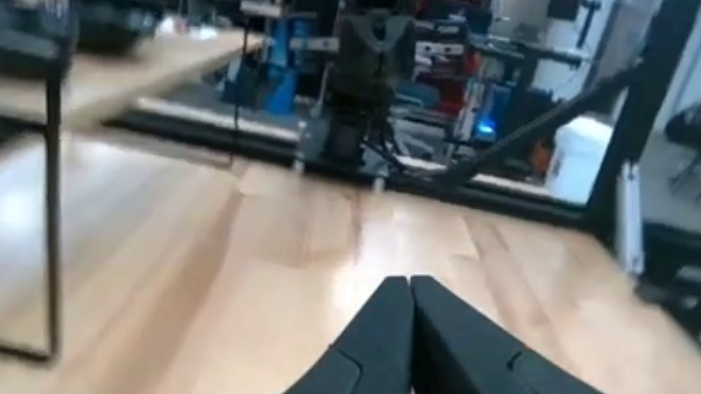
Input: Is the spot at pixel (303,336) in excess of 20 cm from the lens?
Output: yes
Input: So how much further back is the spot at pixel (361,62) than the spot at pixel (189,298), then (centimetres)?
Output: around 12.3 cm
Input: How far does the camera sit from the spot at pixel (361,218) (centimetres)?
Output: around 64.6 cm
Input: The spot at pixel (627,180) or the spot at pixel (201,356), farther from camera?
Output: the spot at pixel (627,180)
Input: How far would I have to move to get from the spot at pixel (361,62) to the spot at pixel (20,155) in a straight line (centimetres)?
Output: around 36.8 cm
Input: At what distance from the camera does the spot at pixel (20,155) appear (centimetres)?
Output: around 59.6 cm
